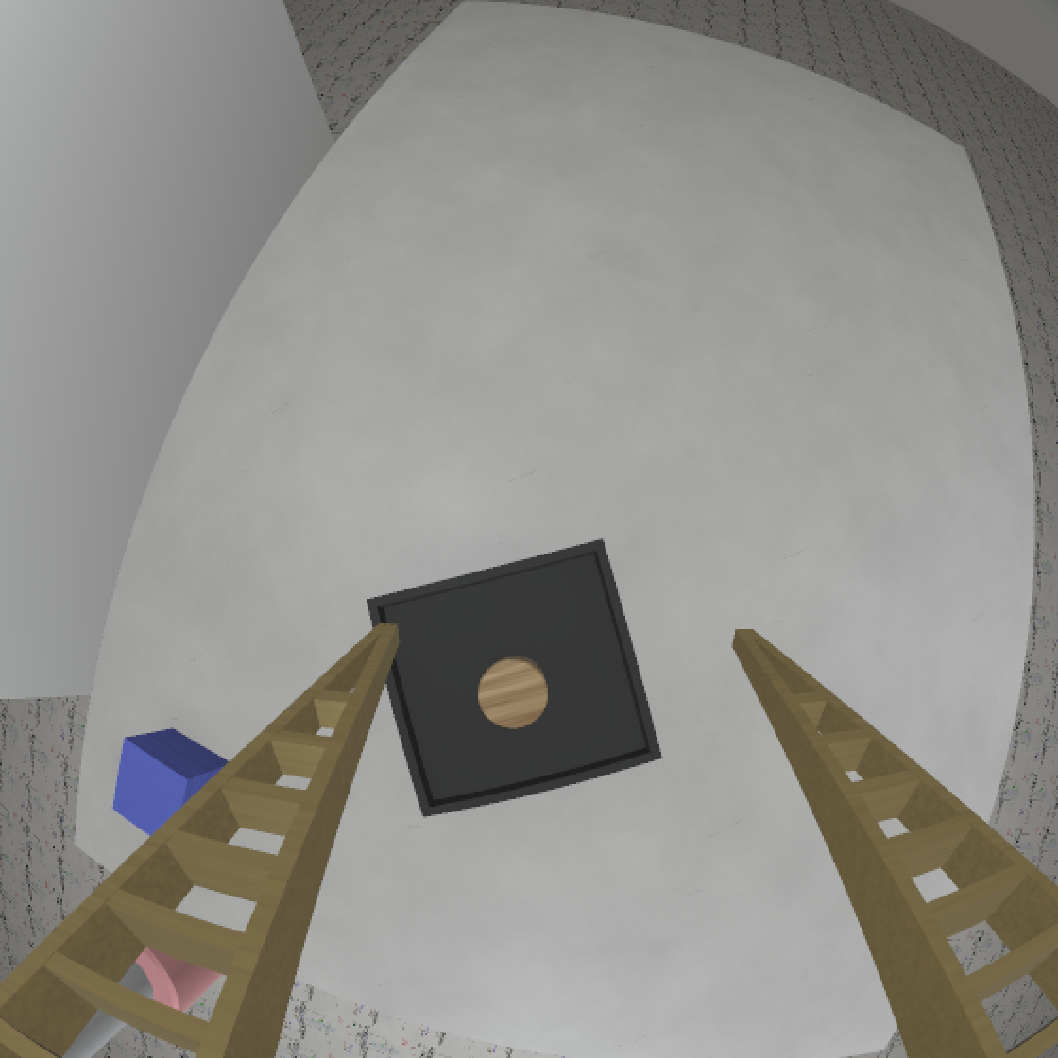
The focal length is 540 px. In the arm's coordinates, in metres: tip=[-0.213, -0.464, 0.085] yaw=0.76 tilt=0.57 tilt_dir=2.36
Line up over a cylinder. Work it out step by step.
Cylinder: pixel (512, 692)
Spot straight below the gripper: (548, 638)
Gap right in the image ~ -0.015 m
Gap up in the image ~ -0.023 m
Image right, in the arm's axes = (cos(yaw), sin(yaw)) = (cos(0.76), sin(0.76)) = (0.725, 0.689)
Image up, in the arm's axes = (-sin(yaw), cos(yaw)) = (-0.689, 0.725)
Move = gap right * image right + gap up * image up = -0.015 * (0.725, 0.689) + (-0.023) * (-0.689, 0.725) = (0.005, -0.027) m
Target = tip + move = (-0.213, -0.464) + (0.005, -0.027) = (-0.208, -0.491) m
Length of the move = sqrt(0.005**2 + (-0.027)**2) = 0.027 m
Lined up to begin with (within 0.02 m)? 0.027 >= 0.02, so no
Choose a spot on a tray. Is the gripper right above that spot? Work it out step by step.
Tray: pixel (535, 624)
Spot straight below the gripper: (548, 638)
Gap right in the image ~ -0.007 m
Gap up in the image ~ 0.006 m
Image right, in the arm's axes = (cos(yaw), sin(yaw)) = (cos(0.76), sin(0.76)) = (0.725, 0.689)
Image up, in the arm's axes = (-sin(yaw), cos(yaw)) = (-0.689, 0.725)
Move = gap right * image right + gap up * image up = -0.007 * (0.725, 0.689) + 0.006 * (-0.689, 0.725) = (-0.009, 0.000) m
Target = tip + move = (-0.213, -0.464) + (-0.009, 0.000) = (-0.222, -0.464) m
Length of the move = sqrt((-0.009)**2 + 0.000**2) = 0.009 m
Lined up (within 0.02 m)? 0.009 < 0.02, so yes
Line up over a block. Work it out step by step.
Block: pixel (161, 775)
Spot straight below the gripper: (548, 638)
Gap right in the image ~ -0.189 m
Gap up in the image ~ -0.084 m
Image right, in the arm's axes = (cos(yaw), sin(yaw)) = (cos(0.76), sin(0.76)) = (0.725, 0.689)
Image up, in the arm's axes = (-sin(yaw), cos(yaw)) = (-0.689, 0.725)
Move = gap right * image right + gap up * image up = -0.189 * (0.725, 0.689) + (-0.084) * (-0.689, 0.725) = (-0.079, -0.191) m
Target = tip + move = (-0.213, -0.464) + (-0.079, -0.191) = (-0.292, -0.655) m
Length of the move = sqrt((-0.079)**2 + (-0.191)**2) = 0.207 m
Lined up to begin with (within 0.02 m)? 0.207 >= 0.02, so no
